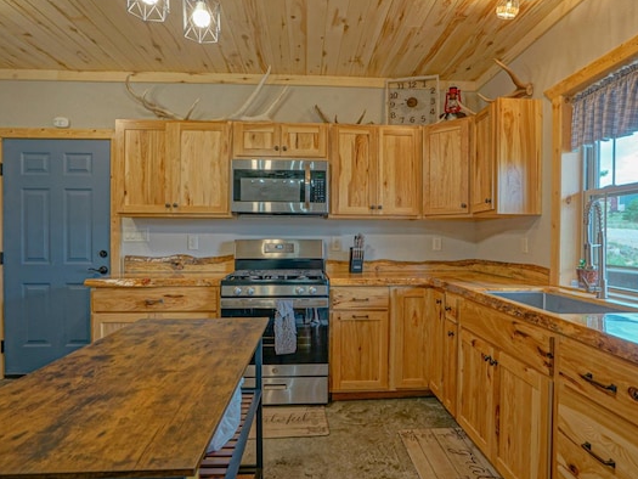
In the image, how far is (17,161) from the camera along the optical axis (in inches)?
127

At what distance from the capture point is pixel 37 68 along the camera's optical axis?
3223 millimetres

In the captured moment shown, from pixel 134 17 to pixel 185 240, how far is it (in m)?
1.74

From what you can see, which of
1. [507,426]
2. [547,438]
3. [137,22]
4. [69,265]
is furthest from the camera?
[69,265]

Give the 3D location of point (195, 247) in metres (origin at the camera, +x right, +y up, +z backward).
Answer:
(-1.12, -0.07, -3.32)

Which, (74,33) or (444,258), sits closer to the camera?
(74,33)

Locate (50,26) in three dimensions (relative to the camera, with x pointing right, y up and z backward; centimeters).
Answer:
(-187, 149, -256)

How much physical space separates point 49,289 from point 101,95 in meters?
1.78

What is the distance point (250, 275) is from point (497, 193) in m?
1.88

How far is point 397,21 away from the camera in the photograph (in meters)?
2.40

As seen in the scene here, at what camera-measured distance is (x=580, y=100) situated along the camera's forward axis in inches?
81.9

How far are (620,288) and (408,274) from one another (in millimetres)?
1665

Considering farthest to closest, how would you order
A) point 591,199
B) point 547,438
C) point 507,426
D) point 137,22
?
point 137,22
point 591,199
point 507,426
point 547,438

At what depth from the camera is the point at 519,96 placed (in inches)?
98.8

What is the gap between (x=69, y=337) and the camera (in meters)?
3.24

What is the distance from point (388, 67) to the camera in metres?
3.11

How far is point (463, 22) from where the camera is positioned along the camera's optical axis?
2.40m

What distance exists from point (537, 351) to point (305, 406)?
1.76 m

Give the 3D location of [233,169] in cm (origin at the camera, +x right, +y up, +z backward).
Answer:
(-68, 57, -293)

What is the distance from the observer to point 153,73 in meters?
3.27

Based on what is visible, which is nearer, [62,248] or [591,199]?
[591,199]

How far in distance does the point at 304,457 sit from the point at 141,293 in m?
1.65

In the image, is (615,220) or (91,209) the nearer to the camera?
(615,220)
